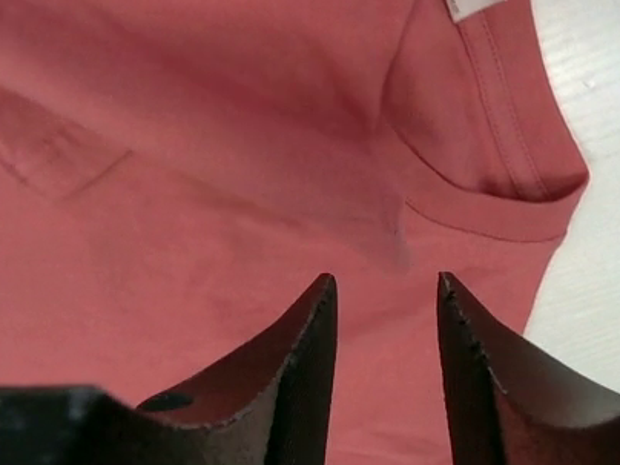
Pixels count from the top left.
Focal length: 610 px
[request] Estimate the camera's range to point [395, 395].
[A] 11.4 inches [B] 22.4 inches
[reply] A
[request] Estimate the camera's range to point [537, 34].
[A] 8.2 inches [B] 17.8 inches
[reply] A
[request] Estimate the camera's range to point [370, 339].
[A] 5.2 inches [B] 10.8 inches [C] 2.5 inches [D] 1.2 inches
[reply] B
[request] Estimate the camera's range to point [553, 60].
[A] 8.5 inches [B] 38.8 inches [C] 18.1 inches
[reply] A
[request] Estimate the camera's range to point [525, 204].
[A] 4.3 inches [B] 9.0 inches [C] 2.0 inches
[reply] B
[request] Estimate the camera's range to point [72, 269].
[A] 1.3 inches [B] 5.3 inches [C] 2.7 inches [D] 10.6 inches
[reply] D
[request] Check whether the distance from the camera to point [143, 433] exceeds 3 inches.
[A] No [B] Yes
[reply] A
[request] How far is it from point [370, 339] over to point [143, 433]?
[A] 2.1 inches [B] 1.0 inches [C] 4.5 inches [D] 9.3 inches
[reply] D
